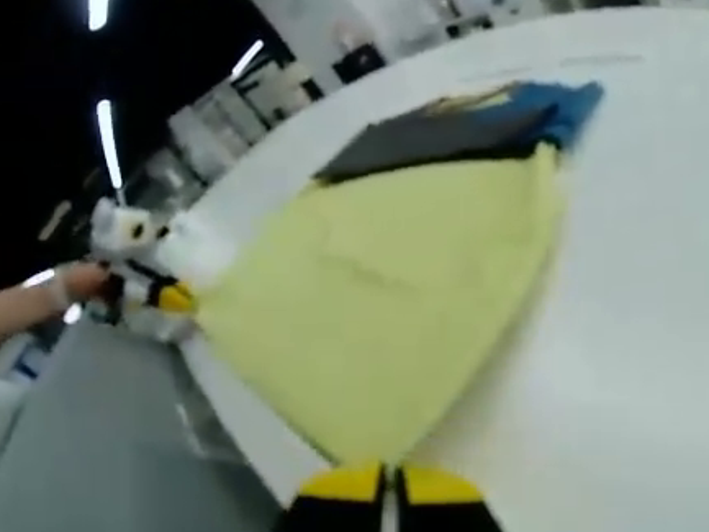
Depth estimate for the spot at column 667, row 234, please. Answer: It's 12.2 cm away.
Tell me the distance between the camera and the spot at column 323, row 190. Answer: The depth is 43.4 cm.
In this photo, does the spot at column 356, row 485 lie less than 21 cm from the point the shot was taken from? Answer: yes
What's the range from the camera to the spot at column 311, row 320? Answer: The spot at column 311, row 320 sits about 23.1 cm away.
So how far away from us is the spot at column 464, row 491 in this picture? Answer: Somewhere near 8.1 cm.
